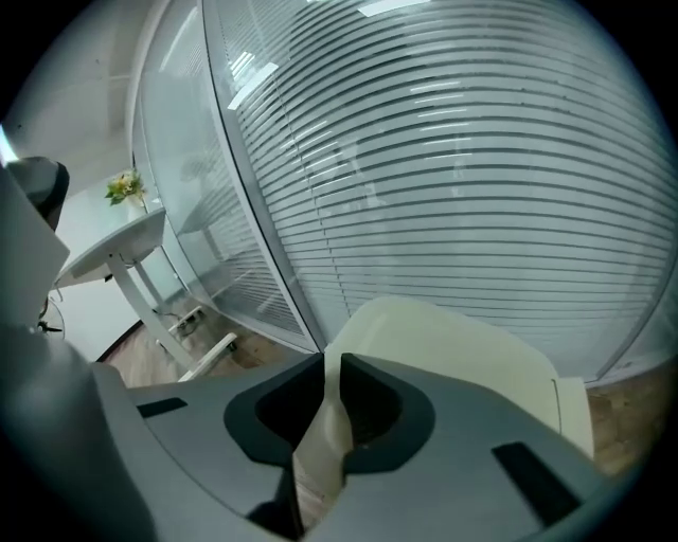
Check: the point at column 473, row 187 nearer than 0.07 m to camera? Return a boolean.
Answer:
False
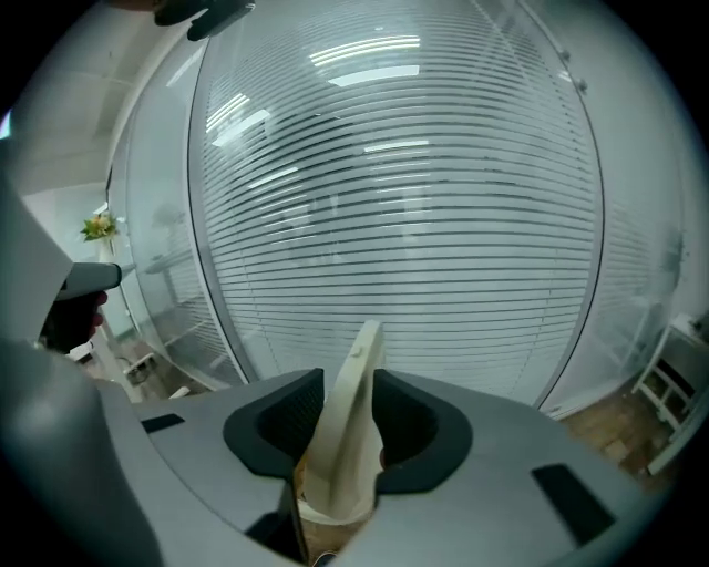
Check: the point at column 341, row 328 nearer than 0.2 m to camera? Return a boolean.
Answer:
False
